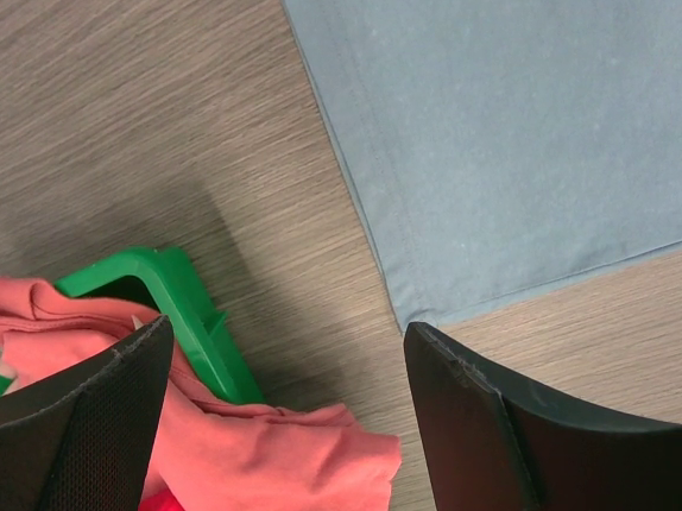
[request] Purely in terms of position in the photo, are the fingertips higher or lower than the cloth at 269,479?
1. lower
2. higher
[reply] 2
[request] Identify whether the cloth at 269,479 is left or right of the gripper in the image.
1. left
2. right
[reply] 1
